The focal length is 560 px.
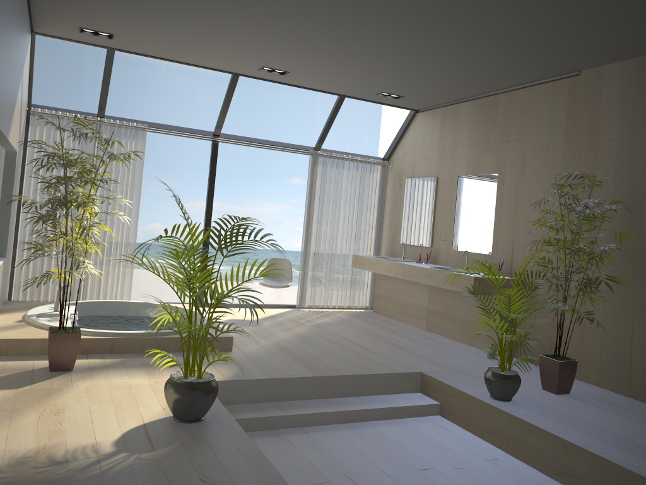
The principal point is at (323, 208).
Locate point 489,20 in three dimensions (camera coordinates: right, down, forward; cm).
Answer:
(123, -139, 412)

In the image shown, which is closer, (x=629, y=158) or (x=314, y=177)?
(x=629, y=158)

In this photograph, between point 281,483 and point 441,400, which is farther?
point 441,400

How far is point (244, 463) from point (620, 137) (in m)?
3.97

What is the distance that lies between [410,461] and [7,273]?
429 cm

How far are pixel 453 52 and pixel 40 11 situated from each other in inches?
141

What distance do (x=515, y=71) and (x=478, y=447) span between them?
339cm

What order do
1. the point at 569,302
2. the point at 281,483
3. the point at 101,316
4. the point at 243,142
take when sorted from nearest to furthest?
the point at 281,483
the point at 569,302
the point at 101,316
the point at 243,142

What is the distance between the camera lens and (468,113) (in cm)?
648

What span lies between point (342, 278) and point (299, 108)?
11.1 metres

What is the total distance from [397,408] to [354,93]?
3865 mm

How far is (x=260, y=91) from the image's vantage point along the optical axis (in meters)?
17.5

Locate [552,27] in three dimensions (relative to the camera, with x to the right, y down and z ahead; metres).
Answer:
(1.71, -1.35, 4.14)

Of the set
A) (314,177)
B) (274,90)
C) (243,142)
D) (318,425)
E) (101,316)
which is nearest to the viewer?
(318,425)

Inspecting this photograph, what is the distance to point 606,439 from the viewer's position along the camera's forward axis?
3.41 m

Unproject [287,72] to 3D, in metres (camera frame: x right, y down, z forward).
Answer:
(-0.38, -1.48, 6.07)

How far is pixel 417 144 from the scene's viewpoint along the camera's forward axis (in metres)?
7.34

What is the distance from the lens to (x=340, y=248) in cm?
754

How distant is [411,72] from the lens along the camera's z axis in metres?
5.65

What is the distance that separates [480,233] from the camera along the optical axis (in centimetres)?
612

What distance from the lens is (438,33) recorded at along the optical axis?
14.7 feet

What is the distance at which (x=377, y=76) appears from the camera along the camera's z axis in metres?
5.90

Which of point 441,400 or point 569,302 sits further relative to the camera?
point 569,302
